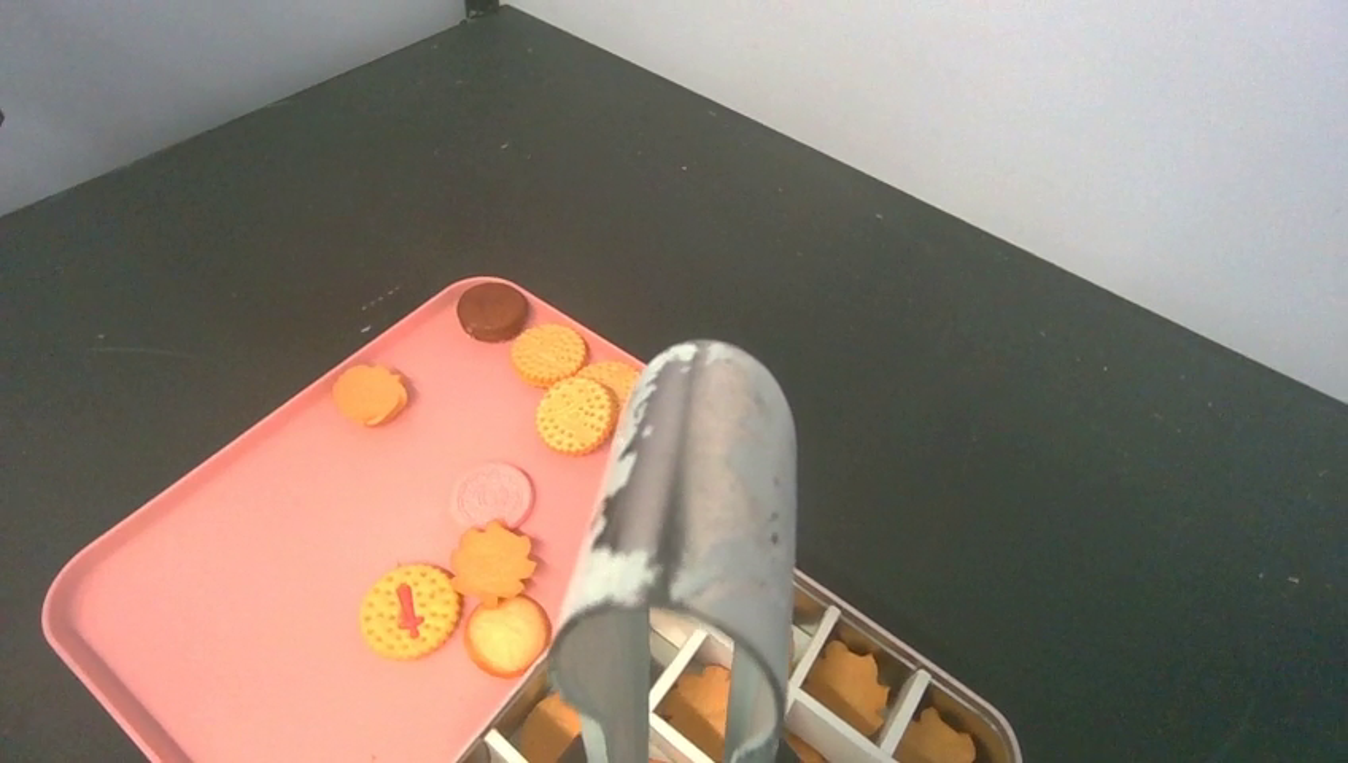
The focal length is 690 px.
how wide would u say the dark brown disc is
45 mm

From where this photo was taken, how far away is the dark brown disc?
454 mm

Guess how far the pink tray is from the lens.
337 mm

